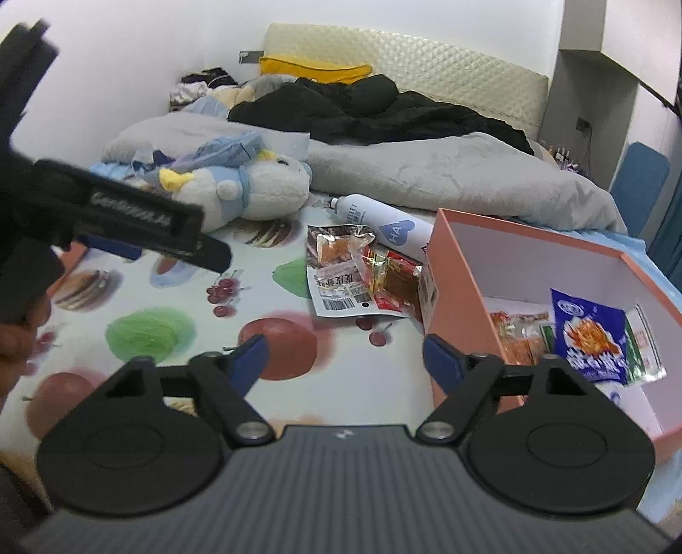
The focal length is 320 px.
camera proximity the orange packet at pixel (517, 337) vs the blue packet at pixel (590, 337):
the blue packet
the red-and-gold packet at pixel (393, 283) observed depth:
38.6 centimeters
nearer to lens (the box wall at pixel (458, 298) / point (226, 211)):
the box wall at pixel (458, 298)
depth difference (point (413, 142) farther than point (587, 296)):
31.8 centimeters
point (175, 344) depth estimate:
28.3 centimeters
